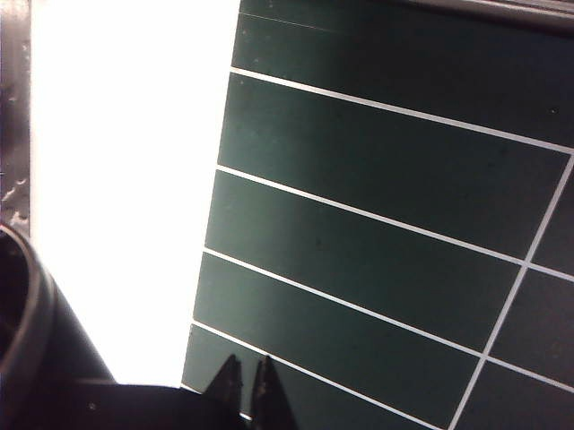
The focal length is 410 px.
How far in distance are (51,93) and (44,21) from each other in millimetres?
39

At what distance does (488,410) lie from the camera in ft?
1.000

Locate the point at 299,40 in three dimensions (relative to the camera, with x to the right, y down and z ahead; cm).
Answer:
(0.5, -12.1, 28.5)

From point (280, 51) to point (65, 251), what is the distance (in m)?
0.207

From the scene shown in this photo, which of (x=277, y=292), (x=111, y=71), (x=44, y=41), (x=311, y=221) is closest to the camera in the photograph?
(x=44, y=41)

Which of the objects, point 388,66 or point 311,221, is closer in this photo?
point 388,66

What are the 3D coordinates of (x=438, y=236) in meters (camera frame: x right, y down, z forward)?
(0.102, 0.016, 0.287)

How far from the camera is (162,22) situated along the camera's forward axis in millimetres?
297

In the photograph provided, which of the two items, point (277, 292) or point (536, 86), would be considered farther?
point (277, 292)

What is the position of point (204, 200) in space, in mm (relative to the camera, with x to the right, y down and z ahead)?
(-73, -11, 339)

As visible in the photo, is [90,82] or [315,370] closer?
[90,82]

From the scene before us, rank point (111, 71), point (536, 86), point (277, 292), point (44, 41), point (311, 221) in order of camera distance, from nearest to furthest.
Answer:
point (44, 41) < point (536, 86) < point (111, 71) < point (311, 221) < point (277, 292)

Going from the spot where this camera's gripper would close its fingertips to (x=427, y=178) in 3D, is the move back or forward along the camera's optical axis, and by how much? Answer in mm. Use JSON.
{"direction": "forward", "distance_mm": 183}

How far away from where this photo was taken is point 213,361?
38.4cm

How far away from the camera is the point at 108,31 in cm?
26.3

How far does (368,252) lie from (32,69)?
24.1 centimetres

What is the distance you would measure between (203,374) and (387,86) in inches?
12.02

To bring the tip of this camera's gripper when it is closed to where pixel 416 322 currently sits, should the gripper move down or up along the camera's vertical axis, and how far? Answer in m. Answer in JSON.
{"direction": "down", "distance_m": 0.045}

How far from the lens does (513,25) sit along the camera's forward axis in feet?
0.789

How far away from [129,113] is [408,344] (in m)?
0.273

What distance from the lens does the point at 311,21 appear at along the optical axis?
279 mm

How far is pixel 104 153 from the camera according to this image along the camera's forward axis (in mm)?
293

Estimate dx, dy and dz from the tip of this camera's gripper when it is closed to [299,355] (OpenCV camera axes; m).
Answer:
(0.015, 0.084, 0.254)

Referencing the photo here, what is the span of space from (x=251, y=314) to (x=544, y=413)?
0.763ft

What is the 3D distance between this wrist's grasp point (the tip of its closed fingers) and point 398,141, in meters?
0.219

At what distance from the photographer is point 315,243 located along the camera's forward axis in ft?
1.047

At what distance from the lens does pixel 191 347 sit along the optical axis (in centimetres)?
38.9
